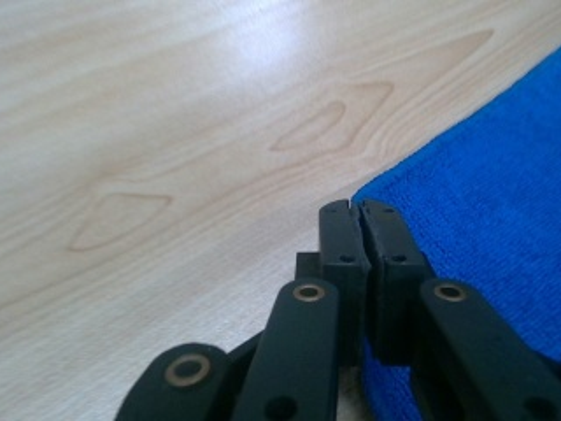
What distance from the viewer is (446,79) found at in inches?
6.26

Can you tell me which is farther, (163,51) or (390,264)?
(163,51)

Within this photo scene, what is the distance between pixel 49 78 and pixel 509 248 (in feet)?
0.542

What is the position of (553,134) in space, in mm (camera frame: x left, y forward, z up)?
(-111, 144, 31)

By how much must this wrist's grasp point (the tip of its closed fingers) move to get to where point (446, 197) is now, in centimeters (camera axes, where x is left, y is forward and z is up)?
(-3.2, 0.3, 1.2)

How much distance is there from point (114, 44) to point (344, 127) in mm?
96

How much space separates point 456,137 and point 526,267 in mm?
63

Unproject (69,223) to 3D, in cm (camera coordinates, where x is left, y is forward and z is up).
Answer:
(6.2, 11.8, -0.4)

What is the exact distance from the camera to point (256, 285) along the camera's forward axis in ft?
0.366

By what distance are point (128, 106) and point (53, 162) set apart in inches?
1.23

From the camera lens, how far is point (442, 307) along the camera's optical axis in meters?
0.064

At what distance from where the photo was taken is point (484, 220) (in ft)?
0.358

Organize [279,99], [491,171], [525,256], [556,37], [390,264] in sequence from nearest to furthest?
[390,264]
[525,256]
[491,171]
[279,99]
[556,37]

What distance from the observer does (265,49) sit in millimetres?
160

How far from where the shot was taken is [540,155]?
0.133 meters

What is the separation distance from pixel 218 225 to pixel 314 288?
5.5 cm

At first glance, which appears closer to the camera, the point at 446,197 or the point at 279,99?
the point at 446,197

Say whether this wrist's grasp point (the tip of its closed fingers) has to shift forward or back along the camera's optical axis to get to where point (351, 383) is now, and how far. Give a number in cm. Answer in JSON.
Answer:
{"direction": "back", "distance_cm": 2.9}

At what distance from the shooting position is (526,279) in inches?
3.75

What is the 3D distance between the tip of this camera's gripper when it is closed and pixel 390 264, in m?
0.038

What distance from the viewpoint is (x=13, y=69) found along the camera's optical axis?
146mm

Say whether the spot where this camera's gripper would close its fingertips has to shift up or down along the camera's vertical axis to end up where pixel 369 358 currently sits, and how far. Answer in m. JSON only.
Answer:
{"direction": "down", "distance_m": 0.026}

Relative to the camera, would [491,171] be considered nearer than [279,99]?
Yes

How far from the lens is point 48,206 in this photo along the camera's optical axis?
121mm

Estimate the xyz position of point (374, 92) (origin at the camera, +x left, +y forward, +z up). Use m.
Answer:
(-0.038, 0.152, 0.048)

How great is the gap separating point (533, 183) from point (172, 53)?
144 millimetres

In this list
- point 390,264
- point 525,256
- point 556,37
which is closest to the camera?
point 390,264
